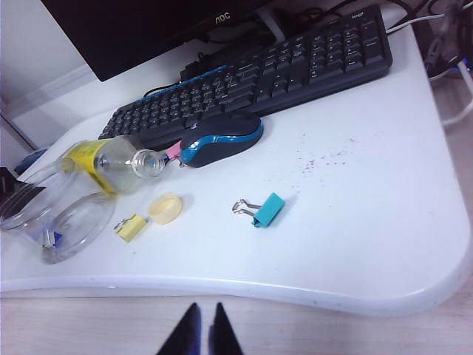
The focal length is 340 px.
the pale yellow disc camera range: 0.319 m
the pale yellow disc physical width: 0.033 m
the teal clip vs the black keyboard closest: the teal clip
range to the box: 0.333 m
